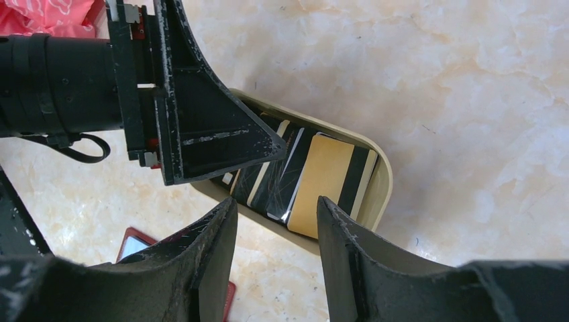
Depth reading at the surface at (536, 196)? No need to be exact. 216 millimetres
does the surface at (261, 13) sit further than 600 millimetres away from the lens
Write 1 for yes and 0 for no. 0
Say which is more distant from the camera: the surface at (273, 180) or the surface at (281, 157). the surface at (273, 180)
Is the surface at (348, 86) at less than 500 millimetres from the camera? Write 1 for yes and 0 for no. 1
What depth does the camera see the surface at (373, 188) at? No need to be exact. 240 millimetres
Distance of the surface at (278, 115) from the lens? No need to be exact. 264 millimetres
